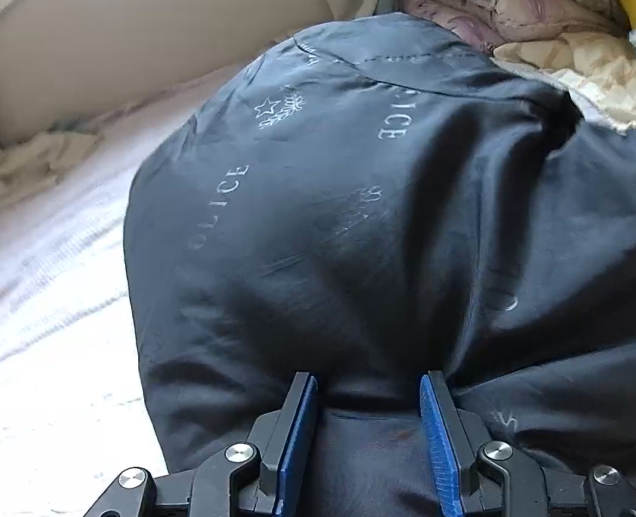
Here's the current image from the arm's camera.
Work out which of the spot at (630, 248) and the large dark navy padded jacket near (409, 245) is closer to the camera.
Going with the spot at (630, 248).
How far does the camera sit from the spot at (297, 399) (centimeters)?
The depth is 9.9 cm.
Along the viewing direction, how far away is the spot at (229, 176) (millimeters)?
Estimated at 167 mm.
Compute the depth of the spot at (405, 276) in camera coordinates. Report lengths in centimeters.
Roughly 11.5 cm.
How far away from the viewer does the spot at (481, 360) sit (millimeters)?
It's roughly 100 mm from the lens.
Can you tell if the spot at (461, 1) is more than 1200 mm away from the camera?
No.
